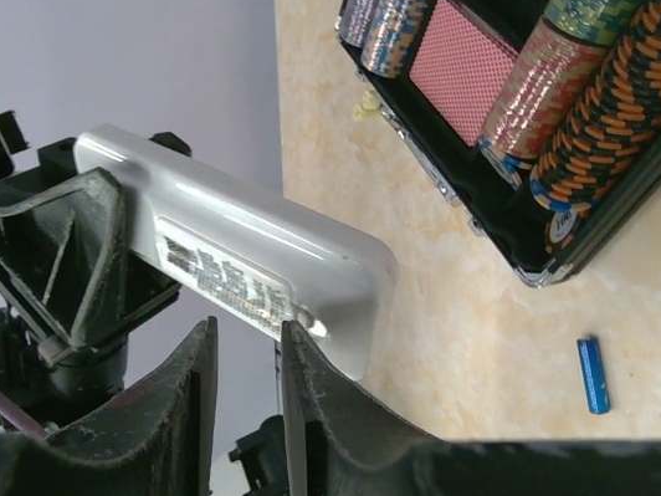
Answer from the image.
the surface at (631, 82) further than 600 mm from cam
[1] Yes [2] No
2
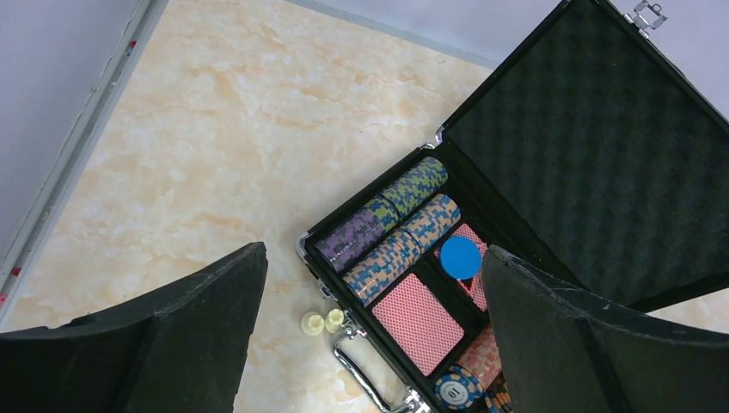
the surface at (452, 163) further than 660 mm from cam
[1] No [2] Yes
1
